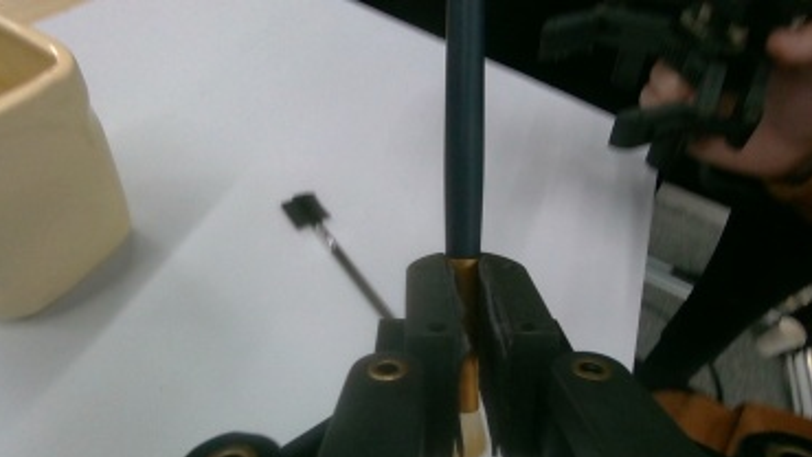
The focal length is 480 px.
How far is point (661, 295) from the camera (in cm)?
131.5
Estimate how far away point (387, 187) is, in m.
0.346
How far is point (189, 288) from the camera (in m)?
0.263
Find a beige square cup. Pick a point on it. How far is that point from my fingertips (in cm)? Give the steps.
Where the fingertips would meet: at (458, 295), depth ~ 11.4 cm
Beige square cup: at (40, 214), depth ~ 19.8 cm
Forward = object depth - fingertip depth = 19.8 - 11.4 = 8.4 cm
Right of the fingertips ~ -16.8 cm
Down from the fingertips ~ -2.8 cm
Total distance = sqrt(forward**2 + right**2 + down**2) = sqrt(8.4**2 + (-16.8)**2 + (-2.8)**2) = 19.0 cm
